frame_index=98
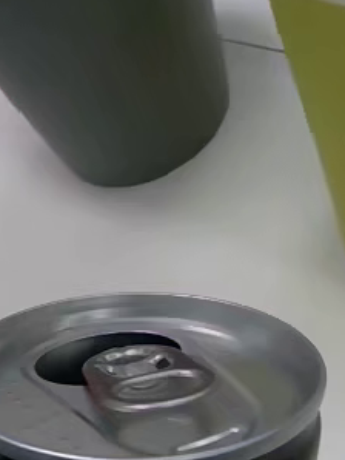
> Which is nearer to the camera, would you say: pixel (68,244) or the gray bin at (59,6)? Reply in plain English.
Going with the gray bin at (59,6).
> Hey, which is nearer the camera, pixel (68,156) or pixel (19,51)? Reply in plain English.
pixel (19,51)
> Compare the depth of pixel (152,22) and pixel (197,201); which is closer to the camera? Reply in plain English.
Pixel (152,22) is closer.
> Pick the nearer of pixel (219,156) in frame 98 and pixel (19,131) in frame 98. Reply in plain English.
Pixel (219,156) in frame 98 is in front.
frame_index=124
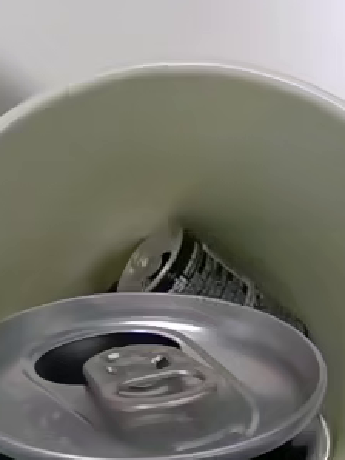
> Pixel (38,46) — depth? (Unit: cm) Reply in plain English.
That's 53.6 cm.
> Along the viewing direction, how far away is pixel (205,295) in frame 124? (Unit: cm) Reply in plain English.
Estimated at 31.9 cm.
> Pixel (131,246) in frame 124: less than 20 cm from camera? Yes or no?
No
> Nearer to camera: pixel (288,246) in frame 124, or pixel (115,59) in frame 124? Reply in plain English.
I'd say pixel (288,246) in frame 124.
